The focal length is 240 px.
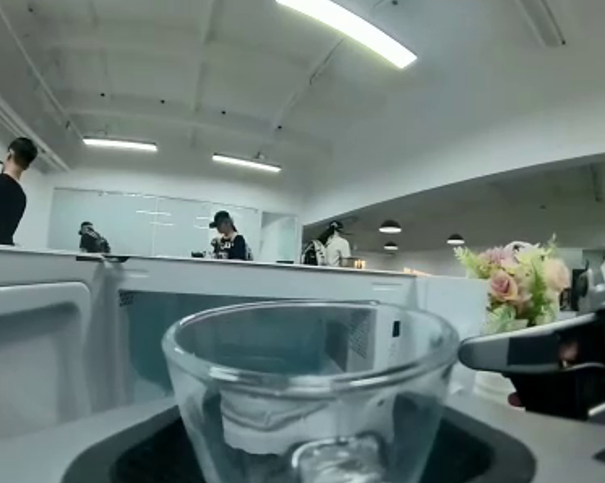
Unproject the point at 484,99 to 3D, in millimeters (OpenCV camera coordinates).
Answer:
(2023, -1678, 2247)

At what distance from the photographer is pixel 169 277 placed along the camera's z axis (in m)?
0.219

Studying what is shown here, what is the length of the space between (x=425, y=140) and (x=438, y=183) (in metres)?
0.678

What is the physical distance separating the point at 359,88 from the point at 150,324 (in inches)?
158.31

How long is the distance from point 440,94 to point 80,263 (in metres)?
3.829

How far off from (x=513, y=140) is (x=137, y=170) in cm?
585.6

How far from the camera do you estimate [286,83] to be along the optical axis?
3475 millimetres

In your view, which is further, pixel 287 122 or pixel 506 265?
pixel 287 122

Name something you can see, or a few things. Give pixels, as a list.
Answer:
- cup (308, 418)

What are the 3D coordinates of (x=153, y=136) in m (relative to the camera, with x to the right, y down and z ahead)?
(-3.019, -2.200, 4.486)

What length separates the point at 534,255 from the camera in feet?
0.821

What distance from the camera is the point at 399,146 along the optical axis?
3411 millimetres

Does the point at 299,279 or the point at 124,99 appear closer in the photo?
the point at 299,279

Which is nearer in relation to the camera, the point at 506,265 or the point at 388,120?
the point at 506,265

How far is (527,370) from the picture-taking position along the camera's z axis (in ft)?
0.355

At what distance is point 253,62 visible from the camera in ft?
10.022

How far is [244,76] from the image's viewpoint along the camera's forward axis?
3.358m

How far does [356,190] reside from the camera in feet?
13.987
